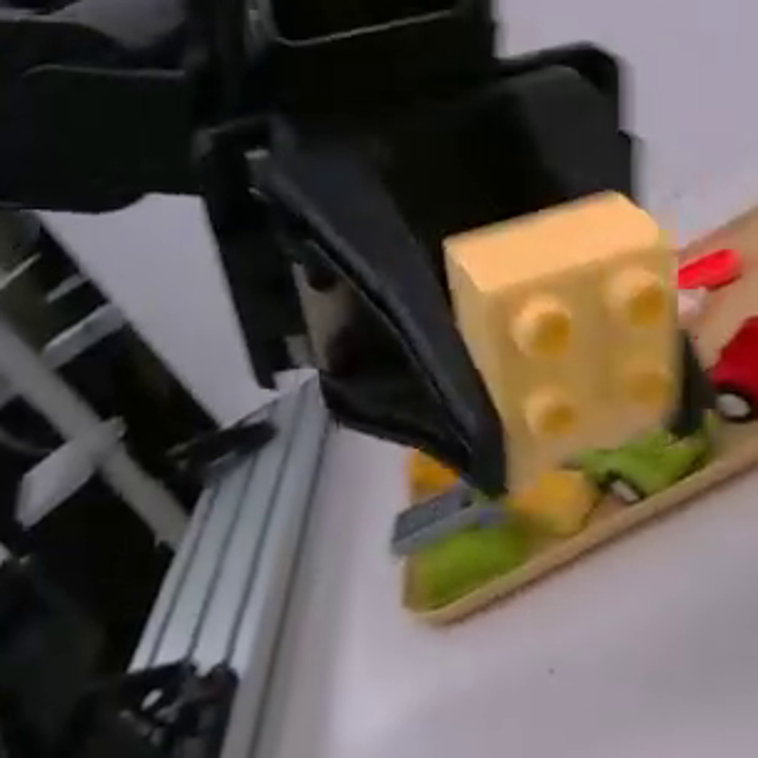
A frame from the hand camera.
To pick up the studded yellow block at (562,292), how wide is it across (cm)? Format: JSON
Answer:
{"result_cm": 3.2}
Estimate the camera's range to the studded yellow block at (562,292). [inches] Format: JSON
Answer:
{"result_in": 5.8}
